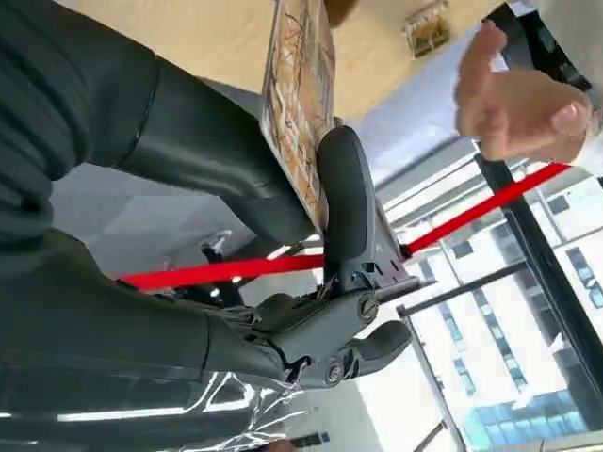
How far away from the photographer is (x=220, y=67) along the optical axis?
0.458 m

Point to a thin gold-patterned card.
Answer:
[299, 84]

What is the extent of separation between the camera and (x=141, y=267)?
3341 millimetres

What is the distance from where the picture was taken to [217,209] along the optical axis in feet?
9.134

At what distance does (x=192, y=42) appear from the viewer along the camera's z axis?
0.412m

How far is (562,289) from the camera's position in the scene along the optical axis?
2612 millimetres

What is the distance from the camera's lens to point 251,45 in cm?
44.2

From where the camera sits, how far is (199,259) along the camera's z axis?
3680mm
